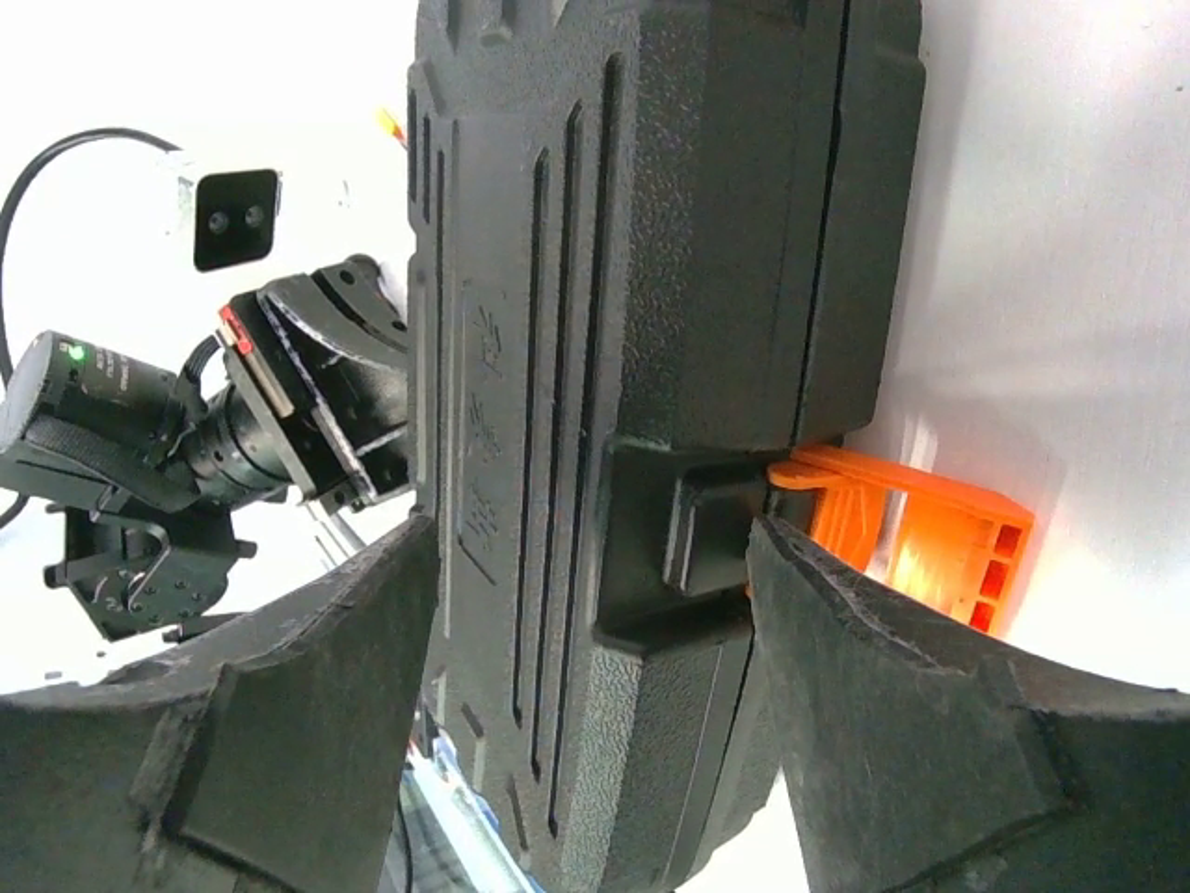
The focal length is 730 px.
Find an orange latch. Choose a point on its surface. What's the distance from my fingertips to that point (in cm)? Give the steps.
Where the fingertips would meet: pixel (591, 528), depth ≈ 14.9 cm
Orange latch: pixel (960, 540), depth ≈ 14.2 cm
Forward = object depth − fingertip depth = 14.2 − 14.9 = -0.7 cm
Right of the fingertips ≈ 7.3 cm
Down from the fingertips ≈ 0.2 cm
Total distance = √(forward² + right² + down²) = √((-0.7)² + 7.3² + 0.2²) = 7.3 cm
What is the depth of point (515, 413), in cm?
17.3
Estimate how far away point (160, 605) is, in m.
0.364
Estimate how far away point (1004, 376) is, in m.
0.139
